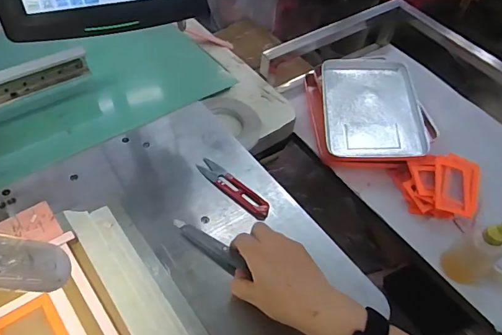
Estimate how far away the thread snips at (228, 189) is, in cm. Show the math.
Edges: (197, 165), (266, 217)
Physical size ≈ 11.3 cm
Size in the image = √((266 - 197)² + (217 - 165)²) = 86 px
Focal length ≈ 410 px
Distance = focal length × physical size / size in the image = 410 × 11.3 / 86 = 53.9 cm
